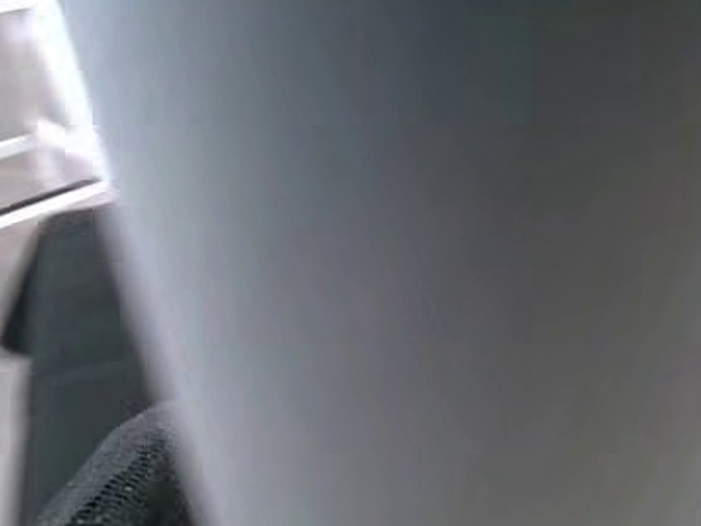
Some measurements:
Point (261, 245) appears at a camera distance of five centimetres.
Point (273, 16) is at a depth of four centimetres.
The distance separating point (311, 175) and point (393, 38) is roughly one centimetre.
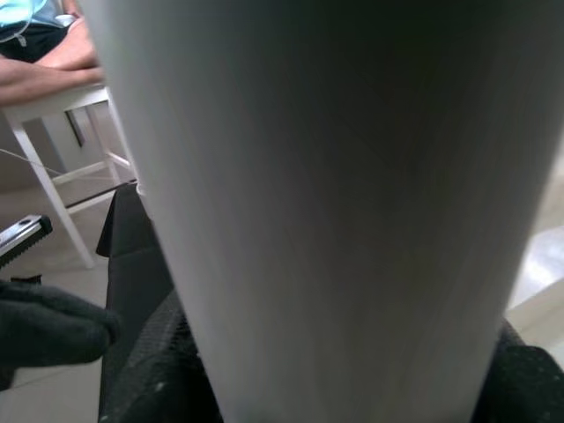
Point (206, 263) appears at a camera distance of six centimetres.
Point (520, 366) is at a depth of six centimetres.
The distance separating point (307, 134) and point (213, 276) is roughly three centimetres.
